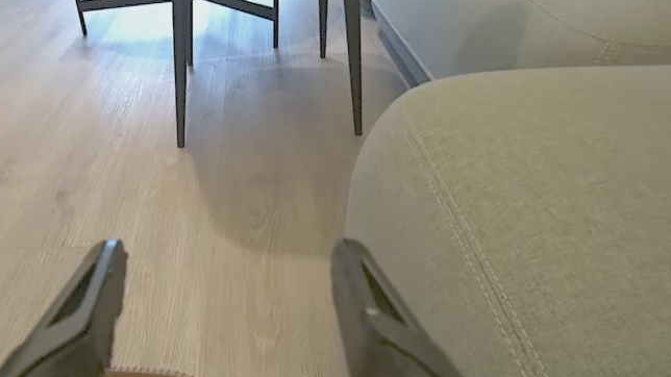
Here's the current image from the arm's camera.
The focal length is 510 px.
Input: Out of the point at (362, 123) and the point at (253, 21), which is closer in?
Output: The point at (362, 123)
Input: The point at (593, 313) is how far from the camera?
Output: Around 0.285 meters
Input: How far do you reckon the point at (257, 29) is from the point at (253, 21)?
Output: Around 0.097 meters
Input: How much farther than the point at (381, 216) is the point at (257, 29) from the camera?
Output: Around 1.227 meters
Input: How far away does the point at (270, 103) sit from the point where this was shot?
Output: Around 1.243 meters
Input: Please tell me the depth of the point at (545, 156) as seen from the camera.
Output: Around 0.391 meters
Input: Distance of the point at (381, 216) relative to the point at (593, 313)?
Output: Around 0.201 meters
